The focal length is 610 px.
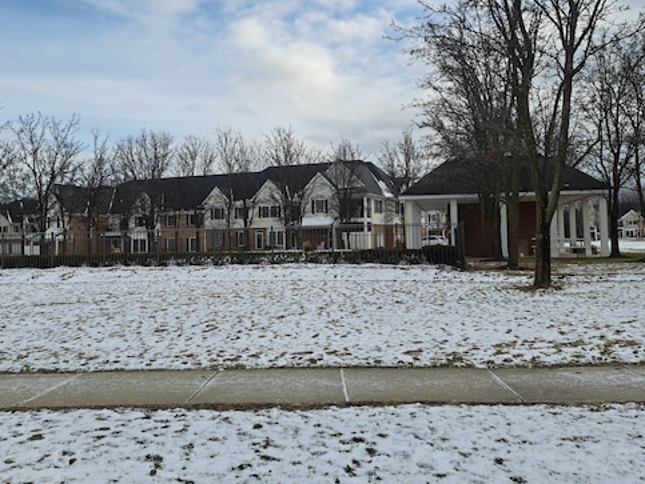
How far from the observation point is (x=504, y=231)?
1349 inches

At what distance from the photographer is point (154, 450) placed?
4926mm

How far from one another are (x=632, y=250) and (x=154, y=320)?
155 feet

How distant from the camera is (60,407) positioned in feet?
20.9

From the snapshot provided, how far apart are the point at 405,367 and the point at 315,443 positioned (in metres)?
3.20

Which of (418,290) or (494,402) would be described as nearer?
(494,402)

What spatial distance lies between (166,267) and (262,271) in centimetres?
563

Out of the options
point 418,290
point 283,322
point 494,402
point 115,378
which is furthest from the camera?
point 418,290

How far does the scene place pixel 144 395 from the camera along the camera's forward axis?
268 inches

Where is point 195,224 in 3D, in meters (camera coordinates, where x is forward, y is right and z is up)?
(59.44, -12.40, 1.70)

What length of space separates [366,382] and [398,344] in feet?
7.16

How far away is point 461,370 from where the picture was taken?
7.90 meters

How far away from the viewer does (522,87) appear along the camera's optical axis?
16860 millimetres

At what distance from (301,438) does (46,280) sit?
68.0ft

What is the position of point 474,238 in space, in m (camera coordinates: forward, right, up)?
(36.77, 9.07, 0.25)

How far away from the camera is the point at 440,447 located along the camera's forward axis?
16.1 feet

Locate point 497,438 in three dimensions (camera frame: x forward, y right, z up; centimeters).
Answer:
(516, 145, -163)

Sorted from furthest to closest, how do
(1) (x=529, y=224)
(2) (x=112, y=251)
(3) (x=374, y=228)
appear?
(3) (x=374, y=228) > (1) (x=529, y=224) > (2) (x=112, y=251)

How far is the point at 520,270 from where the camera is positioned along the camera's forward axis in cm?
2244

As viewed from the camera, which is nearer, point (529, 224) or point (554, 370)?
point (554, 370)

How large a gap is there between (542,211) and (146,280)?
13.4 m

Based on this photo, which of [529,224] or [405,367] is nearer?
[405,367]

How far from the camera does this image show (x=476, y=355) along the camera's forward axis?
8.68 metres
